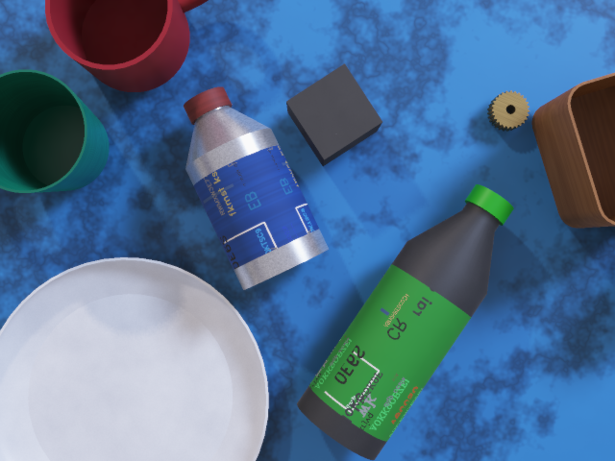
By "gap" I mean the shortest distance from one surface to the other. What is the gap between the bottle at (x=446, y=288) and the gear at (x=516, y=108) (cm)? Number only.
4.8

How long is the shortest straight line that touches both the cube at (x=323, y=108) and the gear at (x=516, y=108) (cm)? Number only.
7.9

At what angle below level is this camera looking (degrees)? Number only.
89

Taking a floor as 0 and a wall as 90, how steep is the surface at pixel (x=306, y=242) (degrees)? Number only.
39

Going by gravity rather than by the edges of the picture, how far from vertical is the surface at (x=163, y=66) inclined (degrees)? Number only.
0

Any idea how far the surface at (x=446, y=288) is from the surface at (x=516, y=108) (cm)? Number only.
14.4

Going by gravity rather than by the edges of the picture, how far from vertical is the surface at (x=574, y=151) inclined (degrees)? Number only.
0

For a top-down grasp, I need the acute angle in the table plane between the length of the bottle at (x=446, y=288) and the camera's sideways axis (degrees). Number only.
56

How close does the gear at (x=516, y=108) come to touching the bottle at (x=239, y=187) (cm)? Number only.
14.4

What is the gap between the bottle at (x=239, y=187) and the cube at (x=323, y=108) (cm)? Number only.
1.7

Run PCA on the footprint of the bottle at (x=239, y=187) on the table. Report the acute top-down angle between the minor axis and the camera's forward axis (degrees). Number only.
64

